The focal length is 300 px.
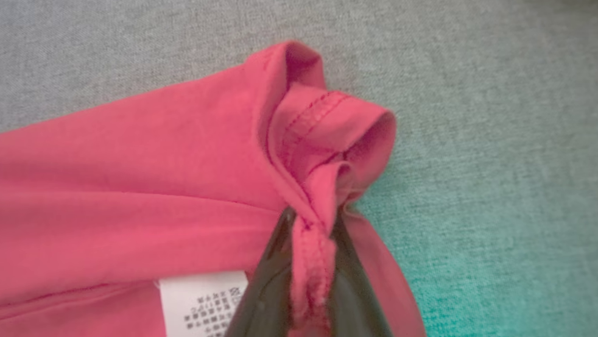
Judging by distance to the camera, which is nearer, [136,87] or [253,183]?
[253,183]

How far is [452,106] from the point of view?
0.103 meters

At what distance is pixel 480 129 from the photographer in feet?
0.328

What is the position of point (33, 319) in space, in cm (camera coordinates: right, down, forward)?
(-9.2, 5.2, 9.9)

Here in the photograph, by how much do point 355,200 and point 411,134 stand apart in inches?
1.20

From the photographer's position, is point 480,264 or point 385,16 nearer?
point 480,264

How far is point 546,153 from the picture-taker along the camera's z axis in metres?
0.095

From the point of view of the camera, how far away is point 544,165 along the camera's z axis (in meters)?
0.094

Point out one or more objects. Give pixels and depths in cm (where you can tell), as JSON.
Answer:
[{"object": "red garment", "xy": [67, 190], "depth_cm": 10.9}, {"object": "small white care label", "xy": [198, 319]}, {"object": "grey cushion", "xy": [525, 130], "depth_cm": 9.8}]

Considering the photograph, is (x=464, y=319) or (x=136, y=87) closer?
(x=464, y=319)

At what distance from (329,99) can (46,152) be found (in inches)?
4.18

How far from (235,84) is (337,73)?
0.038 metres

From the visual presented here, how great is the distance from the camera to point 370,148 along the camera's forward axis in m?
0.094

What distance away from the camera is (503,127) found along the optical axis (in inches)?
3.91

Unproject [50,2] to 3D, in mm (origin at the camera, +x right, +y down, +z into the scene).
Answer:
(-119, -80, 147)

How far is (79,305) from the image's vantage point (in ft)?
0.323

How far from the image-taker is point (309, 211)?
0.083 meters

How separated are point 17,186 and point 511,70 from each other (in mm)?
185
